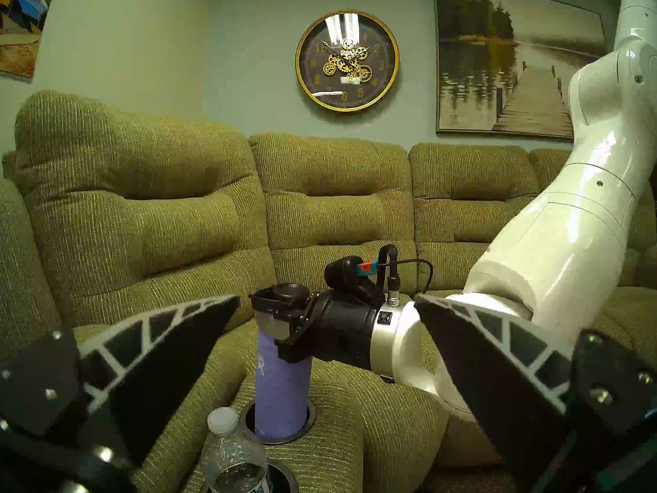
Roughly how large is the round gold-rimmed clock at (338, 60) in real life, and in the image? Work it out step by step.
Actual size ≈ 59.9 cm
Endpoints: (295, 60), (398, 60)
Size in the image = 398 − 295 = 103 px
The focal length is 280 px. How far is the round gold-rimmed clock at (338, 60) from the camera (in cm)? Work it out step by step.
Distance from the camera = focal length × actual size / size in the image = 280 × 59.9 / 103 = 162.8 cm
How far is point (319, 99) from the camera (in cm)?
163.8
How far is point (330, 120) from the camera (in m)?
1.694
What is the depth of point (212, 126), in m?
0.950
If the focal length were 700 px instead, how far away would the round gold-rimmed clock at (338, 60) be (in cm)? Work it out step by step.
Distance from the camera = focal length × actual size / size in the image = 700 × 59.9 / 103 = 407.1 cm
